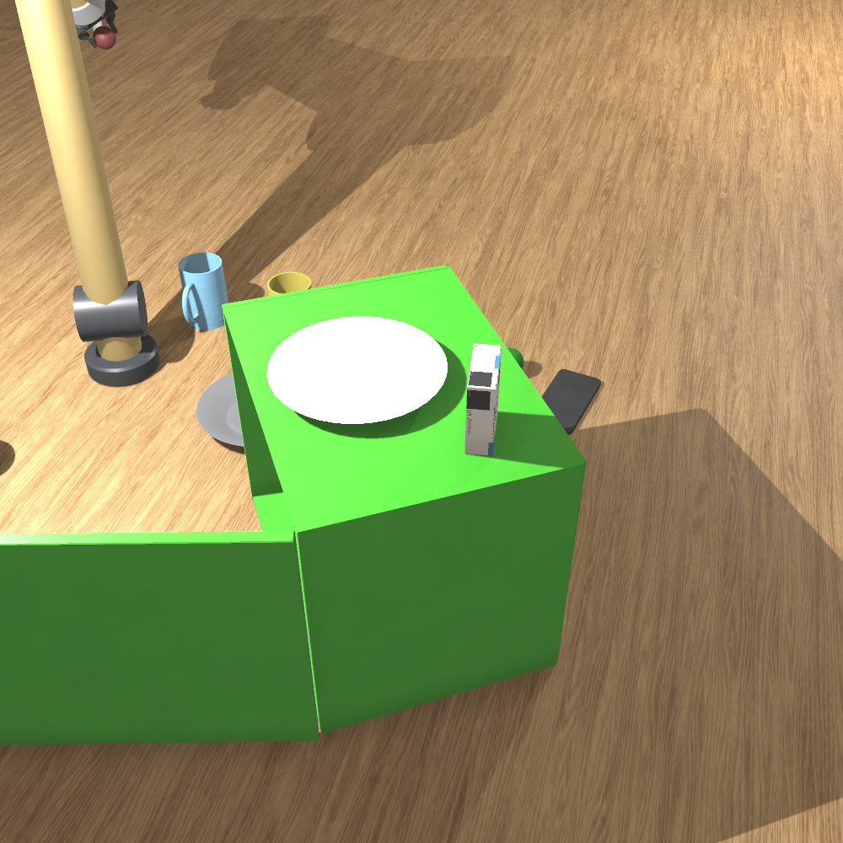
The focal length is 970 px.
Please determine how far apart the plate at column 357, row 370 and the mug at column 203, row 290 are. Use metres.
~0.671 m
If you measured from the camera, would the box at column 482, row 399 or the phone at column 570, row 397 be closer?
The box is nearer the lens.
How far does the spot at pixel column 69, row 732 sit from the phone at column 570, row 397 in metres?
About 0.858 m apart.
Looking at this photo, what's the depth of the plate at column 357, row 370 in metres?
1.046 m from the camera.
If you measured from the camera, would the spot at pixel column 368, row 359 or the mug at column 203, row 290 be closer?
Should be the spot at pixel column 368, row 359.
